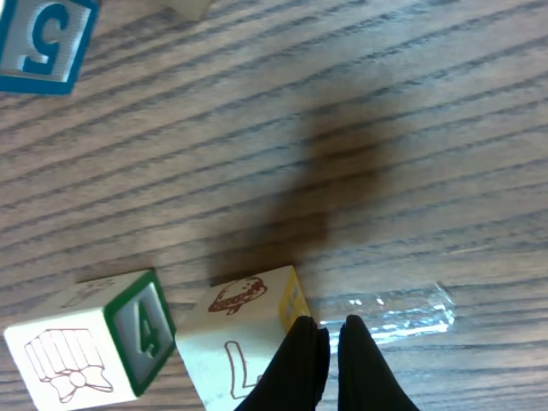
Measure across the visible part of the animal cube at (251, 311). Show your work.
Actual span ≈ 4.1 cm
Opposite edges: (194, 385), (285, 268)
Span in the image = √((285 − 194)² + (385 − 268)²) = 148 px
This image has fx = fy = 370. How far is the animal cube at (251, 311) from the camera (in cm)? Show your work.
Distance from the camera = focal length × actual span / span in the image = 370 × 4.1 / 148 = 10.2 cm
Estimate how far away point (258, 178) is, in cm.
11.6
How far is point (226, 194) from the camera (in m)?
0.12
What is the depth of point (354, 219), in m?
0.12
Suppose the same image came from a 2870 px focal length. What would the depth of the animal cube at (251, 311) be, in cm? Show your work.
Distance from the camera = focal length × actual span / span in the image = 2870 × 4.1 / 148 = 79.5 cm
